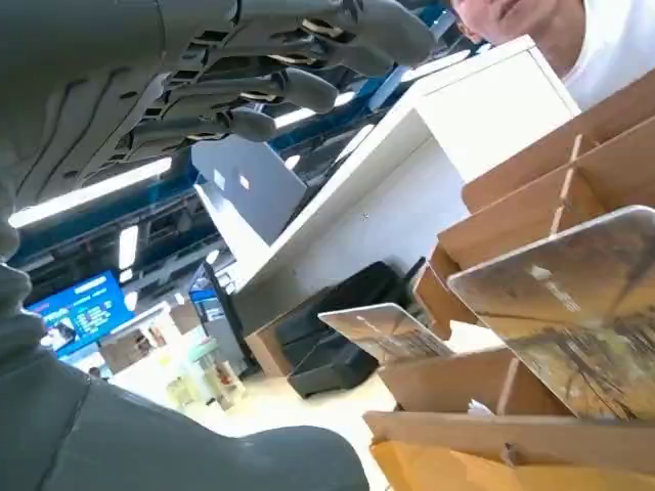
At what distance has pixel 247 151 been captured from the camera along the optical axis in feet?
2.064

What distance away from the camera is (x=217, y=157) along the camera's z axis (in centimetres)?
69.8

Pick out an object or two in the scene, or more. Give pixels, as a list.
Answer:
- smaller card [386,329]
- tilted card [630,318]

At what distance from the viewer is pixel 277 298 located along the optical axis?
1.079 meters

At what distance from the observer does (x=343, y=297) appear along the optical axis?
740mm
